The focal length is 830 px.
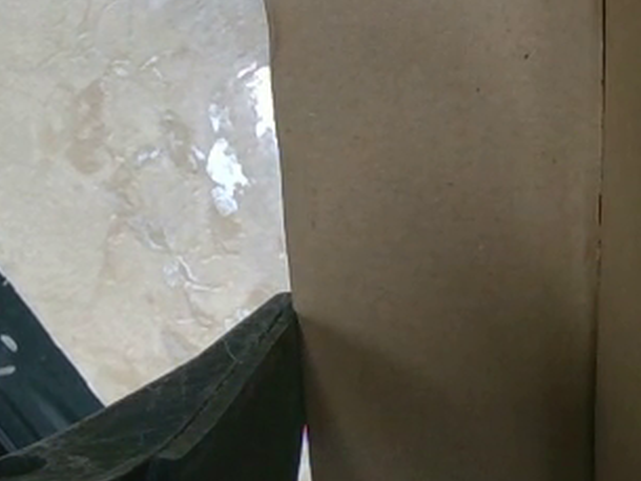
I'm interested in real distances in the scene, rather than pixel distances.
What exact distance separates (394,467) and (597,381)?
38 millimetres

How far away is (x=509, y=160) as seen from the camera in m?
0.120

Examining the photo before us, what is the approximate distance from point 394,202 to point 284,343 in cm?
2.7

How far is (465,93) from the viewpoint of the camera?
0.119 m

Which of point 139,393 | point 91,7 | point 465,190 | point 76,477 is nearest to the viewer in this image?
point 76,477

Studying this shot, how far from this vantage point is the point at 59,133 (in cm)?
23.9

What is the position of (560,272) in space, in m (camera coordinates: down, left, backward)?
(0.005, -0.037, -0.124)

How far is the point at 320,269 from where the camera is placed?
133 mm

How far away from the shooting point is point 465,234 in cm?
12.5

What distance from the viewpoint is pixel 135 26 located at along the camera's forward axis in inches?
8.95

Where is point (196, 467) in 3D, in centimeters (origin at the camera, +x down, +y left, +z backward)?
(2.2, 1.2, -8.6)

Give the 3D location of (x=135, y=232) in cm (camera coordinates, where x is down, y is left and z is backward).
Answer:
(-0.3, 5.1, -24.4)

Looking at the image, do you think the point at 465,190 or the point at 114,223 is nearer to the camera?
the point at 465,190

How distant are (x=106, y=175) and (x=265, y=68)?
2.15 inches

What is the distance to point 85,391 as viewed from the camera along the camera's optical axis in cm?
26.4

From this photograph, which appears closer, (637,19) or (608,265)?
(637,19)

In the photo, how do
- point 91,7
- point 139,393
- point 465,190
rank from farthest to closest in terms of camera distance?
point 91,7, point 465,190, point 139,393

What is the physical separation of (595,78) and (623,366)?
0.134 ft

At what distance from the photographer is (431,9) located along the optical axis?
0.381ft

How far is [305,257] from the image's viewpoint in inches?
5.23

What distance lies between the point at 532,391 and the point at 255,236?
0.123 m

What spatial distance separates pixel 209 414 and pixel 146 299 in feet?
0.528

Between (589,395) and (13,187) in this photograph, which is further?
(13,187)
